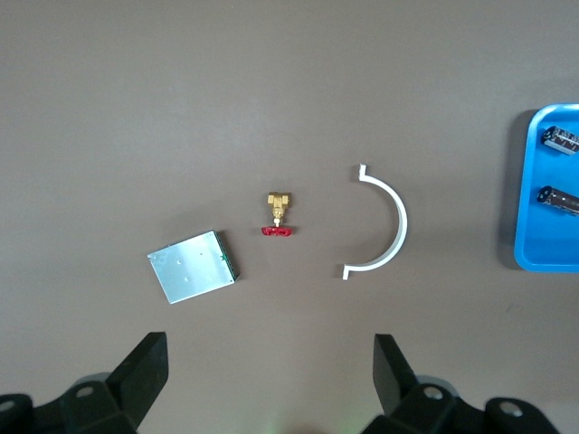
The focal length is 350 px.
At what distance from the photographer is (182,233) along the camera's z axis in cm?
63.7

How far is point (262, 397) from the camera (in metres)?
0.688

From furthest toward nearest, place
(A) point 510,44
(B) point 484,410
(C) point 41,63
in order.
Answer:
1. (C) point 41,63
2. (A) point 510,44
3. (B) point 484,410

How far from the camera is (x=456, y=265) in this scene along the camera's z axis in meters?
0.606

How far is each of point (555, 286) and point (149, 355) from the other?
691 millimetres

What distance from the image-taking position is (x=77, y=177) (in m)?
0.633

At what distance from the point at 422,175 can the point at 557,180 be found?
0.701 feet

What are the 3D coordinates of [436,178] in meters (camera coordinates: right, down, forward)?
(0.240, -0.071, 0.581)

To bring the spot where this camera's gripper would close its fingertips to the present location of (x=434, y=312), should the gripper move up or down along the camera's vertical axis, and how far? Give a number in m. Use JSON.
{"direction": "down", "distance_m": 0.102}

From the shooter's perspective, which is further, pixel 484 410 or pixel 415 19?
pixel 415 19

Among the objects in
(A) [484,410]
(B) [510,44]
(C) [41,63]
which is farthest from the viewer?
(C) [41,63]

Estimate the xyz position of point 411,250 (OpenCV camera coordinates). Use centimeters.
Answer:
(20.6, 5.0, 60.8)

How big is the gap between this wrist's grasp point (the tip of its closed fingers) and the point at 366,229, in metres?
0.467

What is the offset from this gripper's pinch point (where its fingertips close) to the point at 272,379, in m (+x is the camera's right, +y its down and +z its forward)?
(-0.028, 0.246, 0.514)

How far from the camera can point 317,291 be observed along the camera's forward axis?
0.637 metres

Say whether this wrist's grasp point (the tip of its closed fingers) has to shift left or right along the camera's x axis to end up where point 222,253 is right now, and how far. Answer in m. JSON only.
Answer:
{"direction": "left", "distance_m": 0.109}

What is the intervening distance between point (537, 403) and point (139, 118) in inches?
34.78

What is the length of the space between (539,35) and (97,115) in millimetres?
727

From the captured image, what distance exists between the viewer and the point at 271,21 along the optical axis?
55.6cm

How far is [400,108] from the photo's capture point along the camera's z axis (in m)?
0.565

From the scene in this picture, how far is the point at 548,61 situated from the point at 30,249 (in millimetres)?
955

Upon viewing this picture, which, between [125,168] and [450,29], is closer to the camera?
[450,29]

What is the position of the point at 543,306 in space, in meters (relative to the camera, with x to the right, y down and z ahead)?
(0.439, 0.151, 0.607)

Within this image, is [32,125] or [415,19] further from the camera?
[32,125]

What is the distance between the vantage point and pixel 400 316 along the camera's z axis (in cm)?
63.3

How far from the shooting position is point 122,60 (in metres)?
0.586

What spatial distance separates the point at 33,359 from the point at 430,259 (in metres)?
0.810
